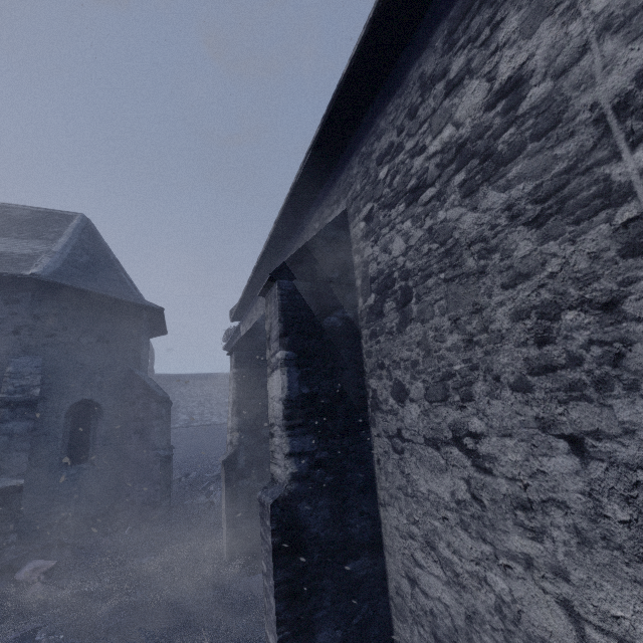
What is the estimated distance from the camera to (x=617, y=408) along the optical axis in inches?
67.0

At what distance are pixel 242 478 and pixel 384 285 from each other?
571cm

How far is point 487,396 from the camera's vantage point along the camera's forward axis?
7.94ft

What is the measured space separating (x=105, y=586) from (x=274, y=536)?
5294 mm

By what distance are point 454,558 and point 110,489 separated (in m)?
10.8

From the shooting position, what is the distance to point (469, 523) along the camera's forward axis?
2.53m

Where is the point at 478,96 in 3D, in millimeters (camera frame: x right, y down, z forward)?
(1266, -1807, 2588)

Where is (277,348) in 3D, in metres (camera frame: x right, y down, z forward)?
(-0.52, 0.31, 3.79)

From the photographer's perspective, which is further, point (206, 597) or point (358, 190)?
point (206, 597)

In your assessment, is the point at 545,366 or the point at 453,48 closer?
the point at 545,366

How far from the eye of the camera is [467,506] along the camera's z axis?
8.38 feet

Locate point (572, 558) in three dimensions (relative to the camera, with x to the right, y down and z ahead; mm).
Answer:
(1459, 1377, 1871)

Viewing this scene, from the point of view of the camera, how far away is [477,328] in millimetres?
2523

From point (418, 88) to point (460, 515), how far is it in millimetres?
4008

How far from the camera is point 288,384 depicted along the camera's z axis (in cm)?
365

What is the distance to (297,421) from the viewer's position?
358 centimetres

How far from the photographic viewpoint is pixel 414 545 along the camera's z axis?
3104mm

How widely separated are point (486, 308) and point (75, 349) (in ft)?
37.1

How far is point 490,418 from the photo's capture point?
2391mm

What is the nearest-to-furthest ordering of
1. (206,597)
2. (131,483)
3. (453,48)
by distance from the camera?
(453,48) < (206,597) < (131,483)

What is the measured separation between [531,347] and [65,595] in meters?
8.21

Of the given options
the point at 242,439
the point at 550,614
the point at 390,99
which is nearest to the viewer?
the point at 550,614

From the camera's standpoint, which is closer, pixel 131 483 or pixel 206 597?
pixel 206 597
